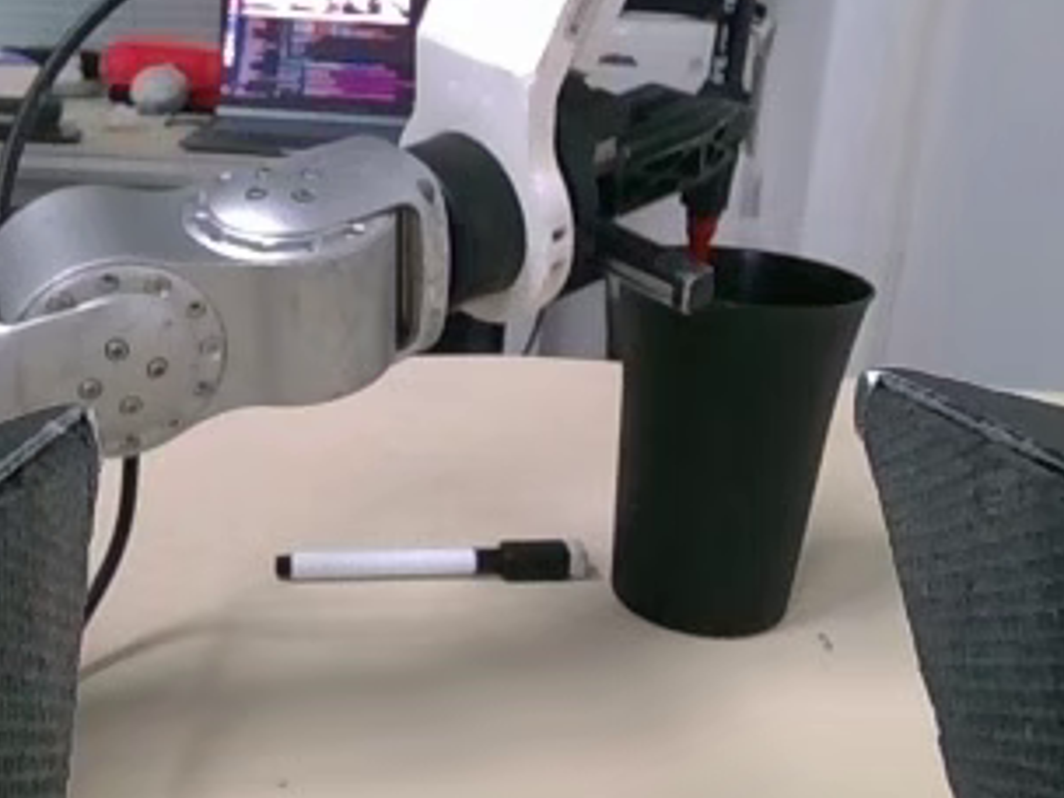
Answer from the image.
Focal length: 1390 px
Need to know how long the black cup at pixel 729,383 is before moving on.
Looks like 12.7cm.
Find the true width of the black cup at pixel 729,383.
Best guess: 6.0cm.
I need the actual distance from the black cup at pixel 729,383 to the white marker at pixel 519,558, not the on-screen one.
Approximately 10.6cm.
which one is more distant the black cup at pixel 729,383 or the white marker at pixel 519,558
the white marker
